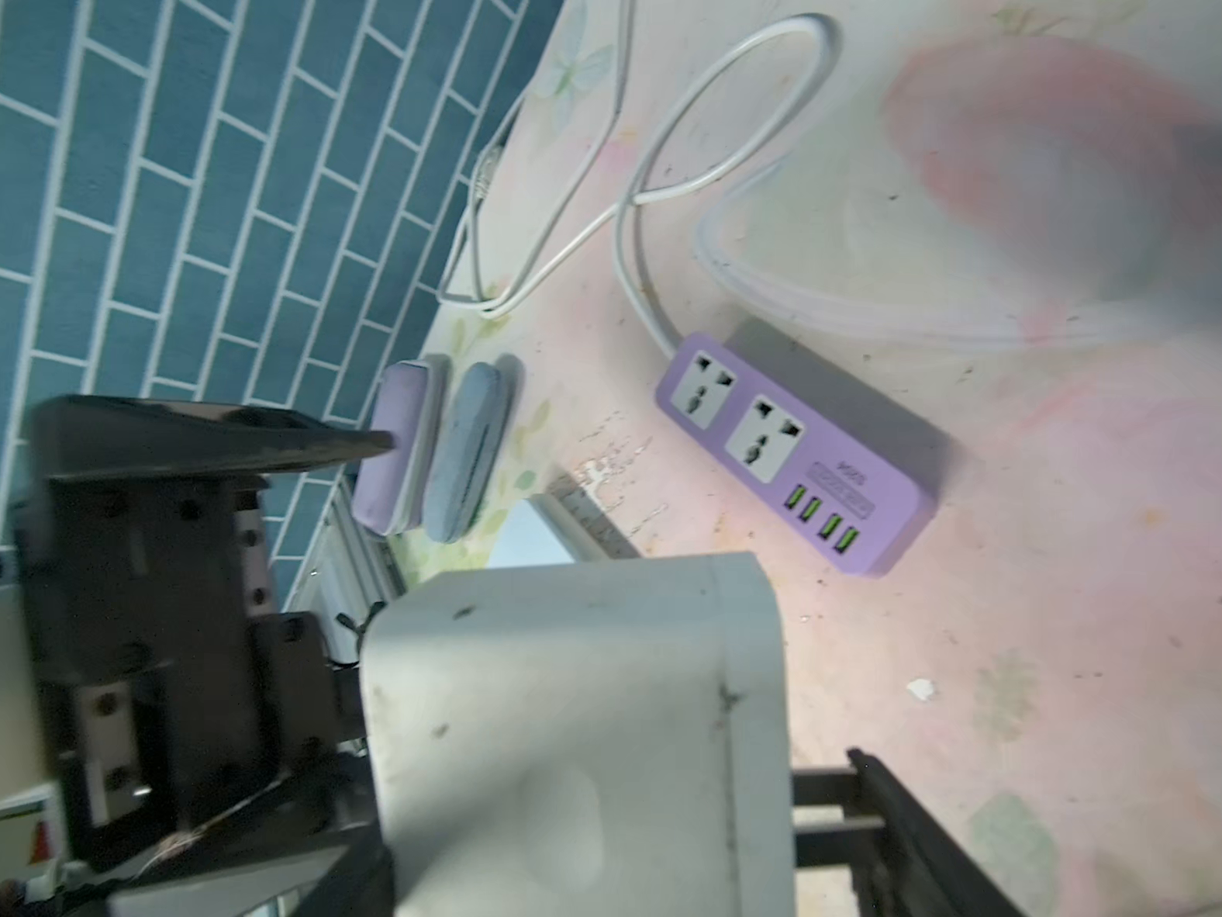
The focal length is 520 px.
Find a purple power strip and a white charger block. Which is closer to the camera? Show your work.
Purple power strip: pixel (845, 499), depth ~ 24.2 cm
White charger block: pixel (576, 696), depth ~ 6.7 cm
Depths: 6.7 < 24.2
Answer: white charger block
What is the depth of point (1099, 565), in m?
0.207
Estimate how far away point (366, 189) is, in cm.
55.7
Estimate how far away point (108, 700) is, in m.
0.131
